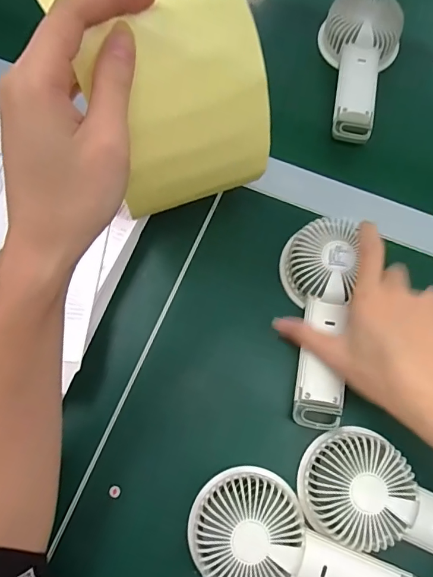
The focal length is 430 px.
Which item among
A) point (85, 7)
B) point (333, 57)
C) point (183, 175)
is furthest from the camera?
point (333, 57)

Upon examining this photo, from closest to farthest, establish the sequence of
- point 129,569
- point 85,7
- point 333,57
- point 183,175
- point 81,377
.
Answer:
1. point 85,7
2. point 183,175
3. point 129,569
4. point 81,377
5. point 333,57

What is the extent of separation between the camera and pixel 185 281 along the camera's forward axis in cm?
41.1

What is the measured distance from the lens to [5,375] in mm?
250

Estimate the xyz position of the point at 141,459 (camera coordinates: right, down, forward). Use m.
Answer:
(-0.064, 0.146, 0.375)

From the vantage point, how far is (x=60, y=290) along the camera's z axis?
0.249 meters

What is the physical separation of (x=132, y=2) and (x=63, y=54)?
4.8 cm

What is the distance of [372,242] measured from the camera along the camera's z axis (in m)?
0.337

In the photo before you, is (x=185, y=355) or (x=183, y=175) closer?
(x=183, y=175)

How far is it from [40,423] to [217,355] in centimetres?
17.4

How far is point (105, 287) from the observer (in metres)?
0.392

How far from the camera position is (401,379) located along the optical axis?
28.5 centimetres

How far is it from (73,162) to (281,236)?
0.820ft

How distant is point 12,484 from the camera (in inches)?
10.79

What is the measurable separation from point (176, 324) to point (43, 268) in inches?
7.43

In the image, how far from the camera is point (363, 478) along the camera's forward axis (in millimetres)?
317

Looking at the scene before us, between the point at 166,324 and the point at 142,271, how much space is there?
0.186 ft

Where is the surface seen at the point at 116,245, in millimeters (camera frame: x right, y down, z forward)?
(-89, -38, 394)

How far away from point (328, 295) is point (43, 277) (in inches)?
8.93

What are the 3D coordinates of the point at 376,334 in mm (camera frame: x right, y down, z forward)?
(115, 33, 306)

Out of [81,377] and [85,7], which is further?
[81,377]

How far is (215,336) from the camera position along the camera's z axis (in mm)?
416

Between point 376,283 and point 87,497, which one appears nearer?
point 376,283
